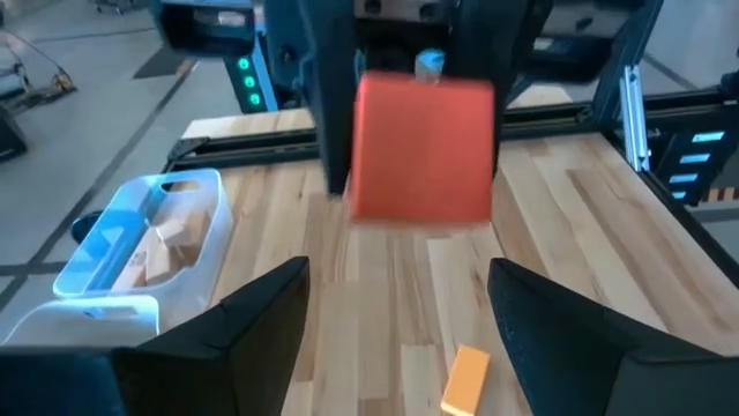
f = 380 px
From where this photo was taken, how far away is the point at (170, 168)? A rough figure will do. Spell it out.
Twenty-five inches.
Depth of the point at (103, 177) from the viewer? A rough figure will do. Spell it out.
Eighty-eight inches.
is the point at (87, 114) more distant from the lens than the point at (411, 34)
Yes.
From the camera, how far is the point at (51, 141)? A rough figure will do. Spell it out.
One hundred three inches.
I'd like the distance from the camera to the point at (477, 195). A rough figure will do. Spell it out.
Three inches.
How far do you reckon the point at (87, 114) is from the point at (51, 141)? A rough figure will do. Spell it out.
Fourteen inches.
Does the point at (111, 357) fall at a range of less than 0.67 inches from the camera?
No.
